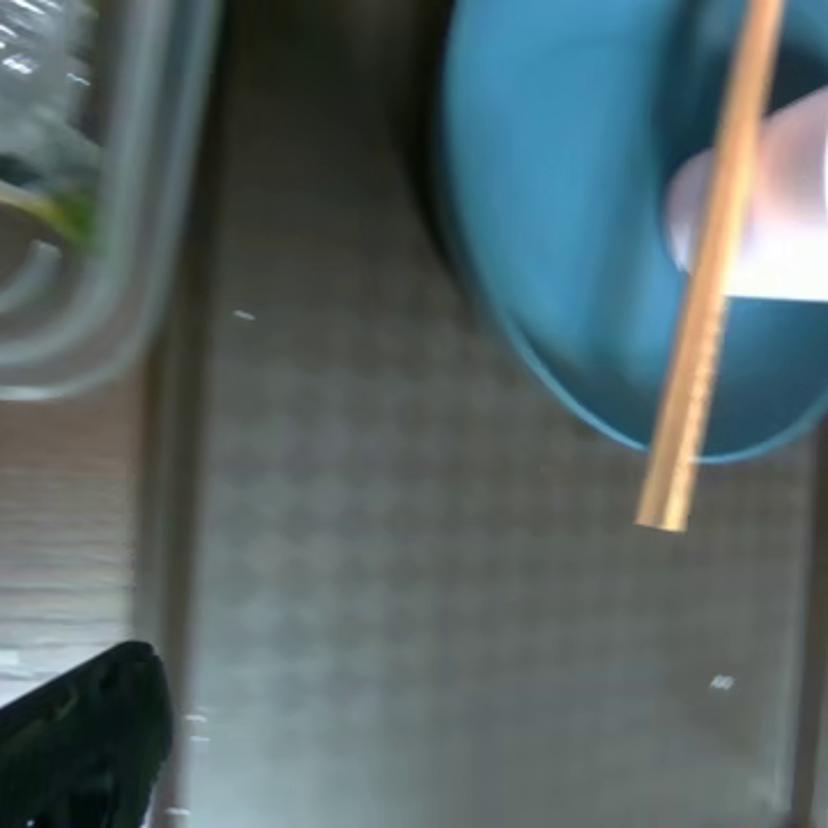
Input: Euclidean distance, fingertips → the light-blue bowl at (583,79)?
Output: ~240 mm
